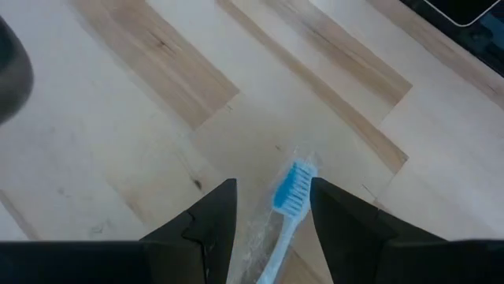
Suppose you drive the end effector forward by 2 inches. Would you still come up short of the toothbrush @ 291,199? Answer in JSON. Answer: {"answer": false}
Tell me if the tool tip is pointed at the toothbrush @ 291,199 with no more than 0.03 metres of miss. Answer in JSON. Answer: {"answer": true}
